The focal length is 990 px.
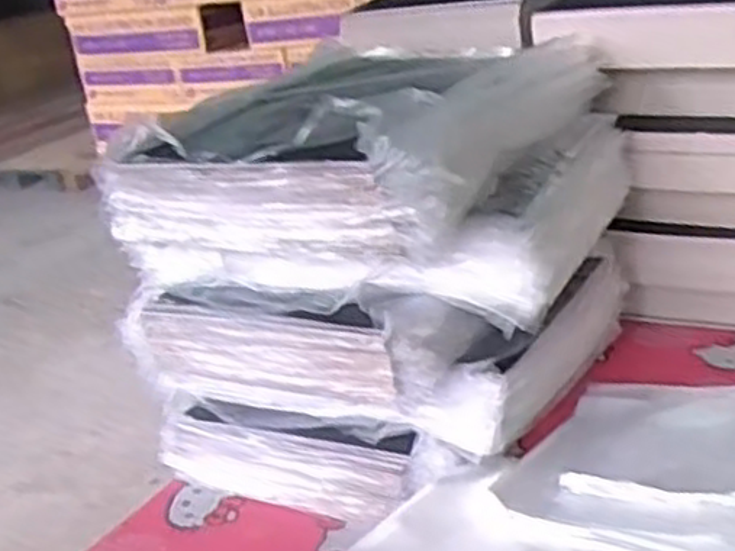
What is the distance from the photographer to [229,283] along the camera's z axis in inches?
37.08

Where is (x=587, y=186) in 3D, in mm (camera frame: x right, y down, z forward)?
(206, -84, 921)

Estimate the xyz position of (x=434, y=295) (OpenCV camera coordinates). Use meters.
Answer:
(0.056, 0.016, 0.830)

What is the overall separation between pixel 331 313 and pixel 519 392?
0.173 m

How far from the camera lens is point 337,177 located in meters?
0.749

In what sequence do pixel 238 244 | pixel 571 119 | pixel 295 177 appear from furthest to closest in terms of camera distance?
1. pixel 571 119
2. pixel 238 244
3. pixel 295 177

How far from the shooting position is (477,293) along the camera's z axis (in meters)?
0.808

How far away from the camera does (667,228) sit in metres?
1.084

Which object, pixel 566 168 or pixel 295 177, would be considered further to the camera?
pixel 566 168

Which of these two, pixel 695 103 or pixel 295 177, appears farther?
pixel 695 103

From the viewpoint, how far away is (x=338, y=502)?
0.884 m

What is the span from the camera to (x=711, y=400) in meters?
0.915

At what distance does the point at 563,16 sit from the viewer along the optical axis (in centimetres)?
107.2

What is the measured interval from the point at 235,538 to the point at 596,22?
0.639 metres

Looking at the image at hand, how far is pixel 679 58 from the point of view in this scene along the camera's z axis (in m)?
1.001

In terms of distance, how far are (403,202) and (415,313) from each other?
0.101 meters

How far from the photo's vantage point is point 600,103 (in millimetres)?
1074

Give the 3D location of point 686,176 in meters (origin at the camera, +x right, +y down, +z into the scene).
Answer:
(0.333, -0.105, 1.023)

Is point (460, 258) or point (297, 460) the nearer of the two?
point (460, 258)

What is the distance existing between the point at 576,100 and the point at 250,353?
0.412m

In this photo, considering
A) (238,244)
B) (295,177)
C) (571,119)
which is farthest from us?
(571,119)

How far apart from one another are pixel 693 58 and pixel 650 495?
0.459 m

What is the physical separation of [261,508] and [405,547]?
0.647ft
